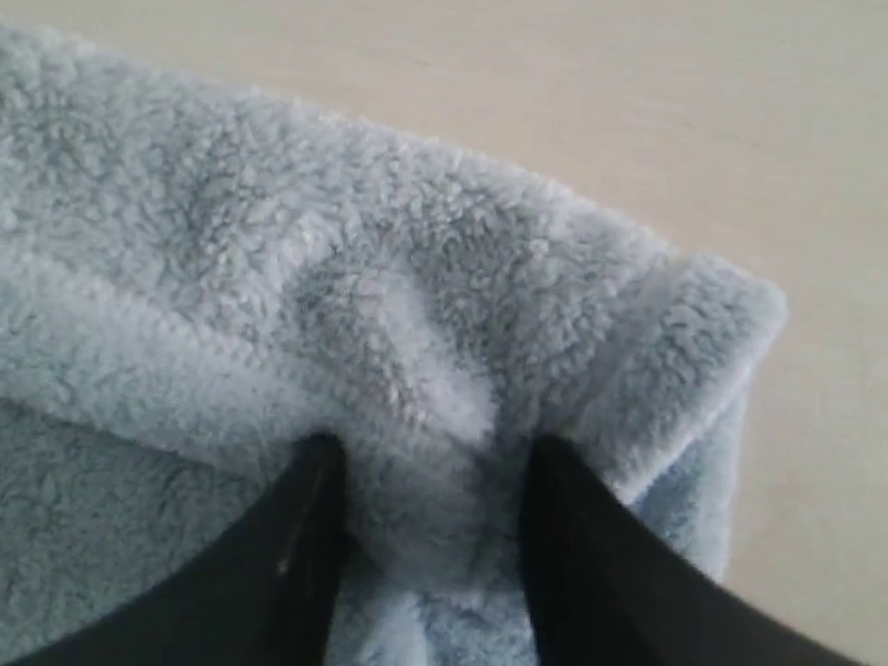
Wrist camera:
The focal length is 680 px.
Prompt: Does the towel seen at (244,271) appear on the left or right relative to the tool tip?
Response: Left

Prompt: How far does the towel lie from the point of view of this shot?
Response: 12.1 cm

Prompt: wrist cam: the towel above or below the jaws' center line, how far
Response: Up: 3.6 cm

